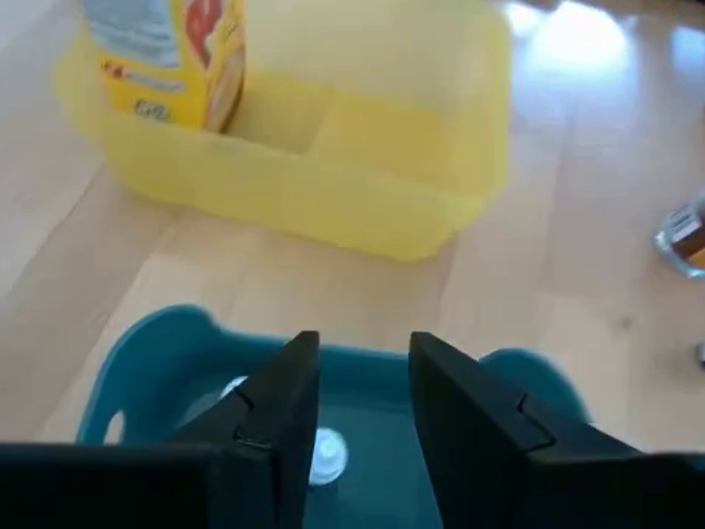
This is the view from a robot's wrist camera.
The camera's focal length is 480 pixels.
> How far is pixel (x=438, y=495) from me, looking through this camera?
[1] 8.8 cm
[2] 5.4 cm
1
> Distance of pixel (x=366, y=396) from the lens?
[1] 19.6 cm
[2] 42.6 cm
1
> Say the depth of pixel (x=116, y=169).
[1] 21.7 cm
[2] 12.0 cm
1
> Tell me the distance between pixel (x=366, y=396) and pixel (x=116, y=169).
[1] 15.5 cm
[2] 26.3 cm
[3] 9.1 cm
1
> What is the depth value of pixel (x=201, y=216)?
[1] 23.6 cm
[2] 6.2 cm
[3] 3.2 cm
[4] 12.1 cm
1
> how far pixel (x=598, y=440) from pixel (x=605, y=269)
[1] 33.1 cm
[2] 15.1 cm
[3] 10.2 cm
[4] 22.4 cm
4
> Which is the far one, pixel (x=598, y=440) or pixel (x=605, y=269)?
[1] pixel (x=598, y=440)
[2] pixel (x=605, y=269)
2
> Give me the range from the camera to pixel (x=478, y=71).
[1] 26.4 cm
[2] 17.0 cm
1
